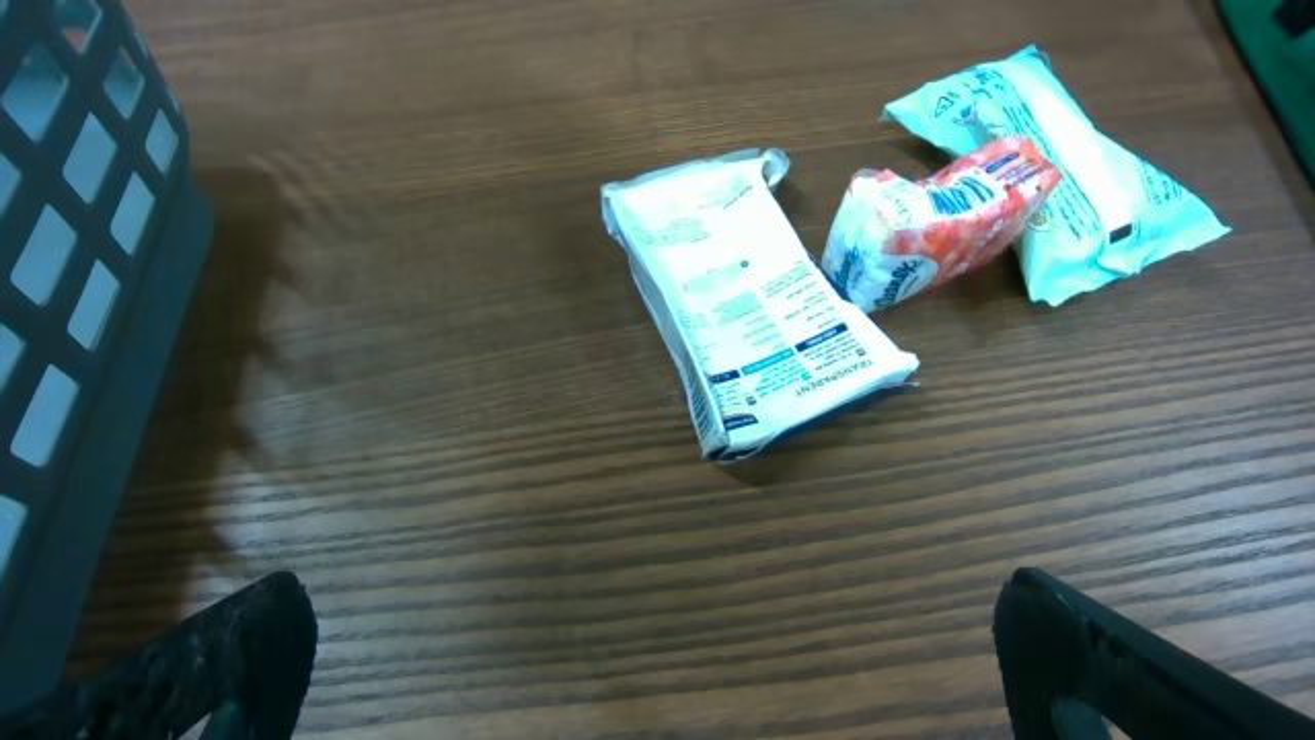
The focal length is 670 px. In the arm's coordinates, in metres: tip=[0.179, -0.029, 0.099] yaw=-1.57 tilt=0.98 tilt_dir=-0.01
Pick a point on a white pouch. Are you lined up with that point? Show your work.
White pouch: pixel (777, 350)
Spot straight below the gripper: (650, 683)
Error right in the picture ≈ 0.041 m
Error up in the picture ≈ 0.100 m
Picture right, in the arm's axes = (cos(yaw), sin(yaw)) = (cos(-1.57), sin(-1.57)) = (0.001, -1.000)
Picture up, in the arm's axes = (-sin(yaw), cos(yaw)) = (1.000, 0.001)
Move = error right × picture right + error up × picture up = 0.041 × (0.001, -1.000) + 0.100 × (1.000, 0.001) = (0.100, -0.041) m
Goal = tip + move = (0.179, -0.029) + (0.100, -0.041) = (0.279, -0.070) m
Distance to move = √(0.100² + (-0.041)²) = 0.108 m
Lined up (within 0.02 m)? 0.108 ≥ 0.02, so no
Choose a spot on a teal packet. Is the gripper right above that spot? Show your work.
Teal packet: pixel (1120, 216)
Spot straight below the gripper: (650, 683)
Error right in the picture ≈ 0.172 m
Error up in the picture ≈ 0.154 m
Picture right, in the arm's axes = (cos(yaw), sin(yaw)) = (cos(-1.57), sin(-1.57)) = (0.001, -1.000)
Picture up, in the arm's axes = (-sin(yaw), cos(yaw)) = (1.000, 0.001)
Move = error right × picture right + error up × picture up = 0.172 × (0.001, -1.000) + 0.154 × (1.000, 0.001) = (0.154, -0.172) m
Goal = tip + move = (0.179, -0.029) + (0.154, -0.172) = (0.333, -0.201) m
Distance to move = √(0.154² + (-0.172)²) = 0.231 m
Lined up (within 0.02 m)? 0.231 ≥ 0.02, so no
